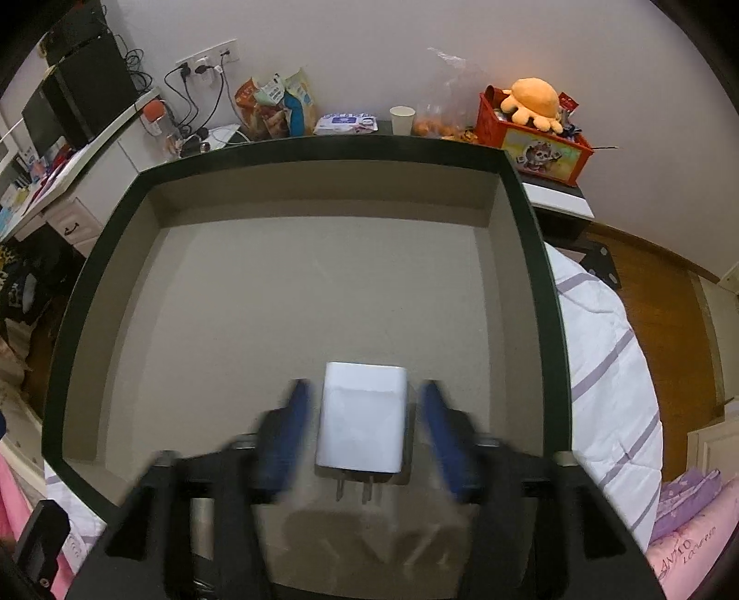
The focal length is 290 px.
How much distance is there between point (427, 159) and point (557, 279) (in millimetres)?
119

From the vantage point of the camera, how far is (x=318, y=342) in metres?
0.154

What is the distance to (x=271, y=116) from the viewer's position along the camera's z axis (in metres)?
0.685

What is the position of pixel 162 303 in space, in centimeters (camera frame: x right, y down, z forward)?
(-14.7, -1.0, 17.0)

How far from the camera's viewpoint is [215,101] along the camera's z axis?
0.693 m

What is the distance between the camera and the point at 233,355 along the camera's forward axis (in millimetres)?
152

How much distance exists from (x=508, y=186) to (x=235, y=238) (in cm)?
18.6

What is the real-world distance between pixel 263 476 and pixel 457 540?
112 millimetres

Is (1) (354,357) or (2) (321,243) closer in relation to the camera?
(1) (354,357)

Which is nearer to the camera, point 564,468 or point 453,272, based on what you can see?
point 564,468

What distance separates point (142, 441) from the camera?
0.130m

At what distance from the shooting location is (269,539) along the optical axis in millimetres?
110

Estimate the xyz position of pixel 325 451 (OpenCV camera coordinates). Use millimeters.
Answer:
(-16, 57, 111)

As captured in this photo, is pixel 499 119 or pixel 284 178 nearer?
pixel 284 178

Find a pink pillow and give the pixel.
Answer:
(693, 544)

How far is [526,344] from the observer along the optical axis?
118 millimetres

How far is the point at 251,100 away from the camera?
63.9cm

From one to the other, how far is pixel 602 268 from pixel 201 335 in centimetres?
146.8
